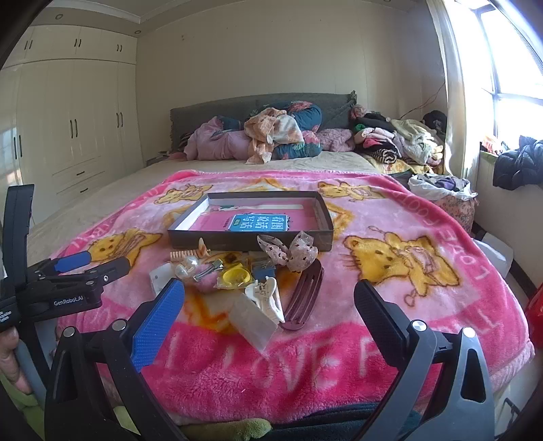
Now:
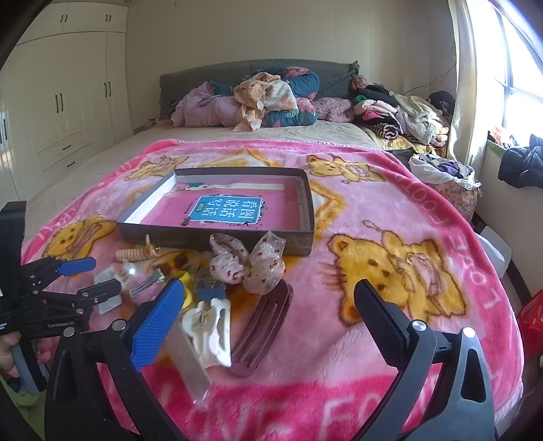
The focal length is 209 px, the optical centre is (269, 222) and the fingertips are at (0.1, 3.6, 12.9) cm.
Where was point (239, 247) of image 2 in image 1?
[279, 243]
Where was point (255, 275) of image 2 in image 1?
[297, 257]
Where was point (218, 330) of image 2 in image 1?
[273, 296]
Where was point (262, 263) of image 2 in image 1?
[301, 249]
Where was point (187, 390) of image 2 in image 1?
[251, 346]
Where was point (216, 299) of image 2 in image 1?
[268, 277]
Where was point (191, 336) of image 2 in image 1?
[254, 300]
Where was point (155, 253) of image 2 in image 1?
[207, 253]
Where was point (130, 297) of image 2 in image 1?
[194, 281]
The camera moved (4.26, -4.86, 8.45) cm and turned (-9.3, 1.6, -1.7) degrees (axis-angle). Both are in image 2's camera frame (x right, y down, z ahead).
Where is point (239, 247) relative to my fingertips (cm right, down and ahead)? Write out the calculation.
Match in image 1: (279, 243)
Lens distortion: small
With the camera's turn undone = (279, 243) rotated by (9.3, -1.6, 1.7) degrees = (273, 209)
Shift in y = 209 − 247 = -38 px
Pixels from centre = 209 − 222 = -13 px
Depth = (focal length × move down − pixels from centre × move ahead) ÷ shift = (209 × (-4.86) − (-13) × 8.45) ÷ (-38) = (-1015.74 − (-109.85)) ÷ (-38) = -905.89 ÷ (-38) = 23.8 cm
Right of the camera = (x − centre x) × depth ÷ focal length = (239 − 269) × 23.8 ÷ 209 = -3.4 cm
Down from the camera = (y − centre y) × depth ÷ focal length = (247 − 222) × 23.8 ÷ 209 = 2.8 cm
Offset = (right, down, depth) − fingertips = (-3.4, 2.8, 23.8) − (0.1, 3.6, 12.9) = (-3.5, -0.8, 10.9) cm
Between the fingers? no
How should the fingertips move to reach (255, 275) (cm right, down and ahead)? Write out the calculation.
Match in image 1: (297, 257)
Lens distortion: small
With the camera's turn undone = (297, 257) rotated by (9.3, -1.6, 1.7) degrees = (290, 223)
Shift in y = 223 − 275 = -52 px
Pixels from centre = 223 − 222 = 1 px
Depth = (focal length × move down − pixels from centre × move ahead) ÷ shift = (209 × (-4.86) − 1 × 8.45) ÷ (-52) = (-1015.74 − 8.45) ÷ (-52) = -1024.19 ÷ (-52) = 19.7 cm
Right of the camera = (x − centre x) × depth ÷ focal length = (255 − 269) × 19.7 ÷ 209 = -1.3 cm
Down from the camera = (y − centre y) × depth ÷ focal length = (275 − 222) × 19.7 ÷ 209 = 5.0 cm
Offset = (right, down, depth) − fingertips = (-1.3, 5.0, 19.7) − (0.1, 3.6, 12.9) = (-1.4, 1.4, 6.8) cm
Between the fingers? no
